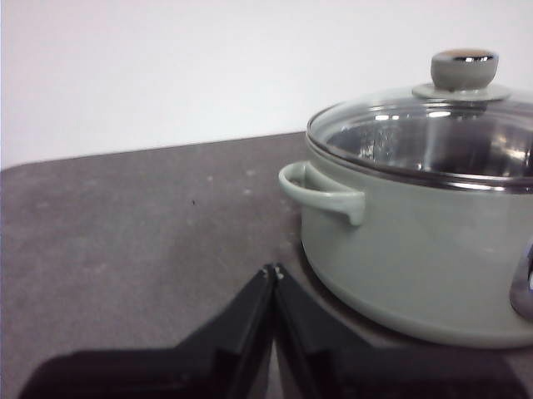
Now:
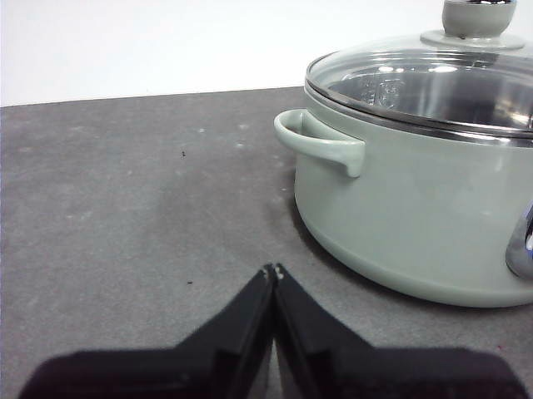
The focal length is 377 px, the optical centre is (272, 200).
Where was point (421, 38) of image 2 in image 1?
[413, 92]
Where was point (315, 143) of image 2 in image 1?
[317, 196]
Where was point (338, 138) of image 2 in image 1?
[339, 190]
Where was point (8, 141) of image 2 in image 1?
[27, 197]
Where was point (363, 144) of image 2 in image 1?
[363, 195]
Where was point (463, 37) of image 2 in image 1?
[452, 90]
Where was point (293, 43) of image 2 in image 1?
[295, 92]
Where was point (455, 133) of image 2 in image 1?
[450, 183]
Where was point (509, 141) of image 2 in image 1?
[503, 190]
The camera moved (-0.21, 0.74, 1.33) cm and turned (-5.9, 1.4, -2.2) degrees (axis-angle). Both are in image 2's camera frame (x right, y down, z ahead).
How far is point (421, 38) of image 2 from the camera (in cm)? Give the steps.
Same point in image 1: (413, 92)
Lens distortion: small
With the camera's turn undone = (413, 92) rotated by (5.9, -1.4, 2.2) degrees = (412, 55)
Disparity in y = 55 − 38 = 17 px
Pixels from centre = 55 − 200 = -145 px
Depth = (focal length × move down − pixels from centre × move ahead) / disparity = (377 × 0.74 − (-145) × 1.33) / 17 = (278.98 − (-192.85)) / 17 = 471.83 / 17 = 27.8 cm
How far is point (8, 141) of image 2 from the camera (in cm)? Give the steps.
Same point in image 1: (27, 197)
Lens distortion: small
With the camera's turn undone = (27, 197) rotated by (5.9, -1.4, 2.2) degrees = (13, 148)
Disparity in y = 148 − 141 = 7 px, too small to triangulate
Depth by eye ≈ 54.5 cm
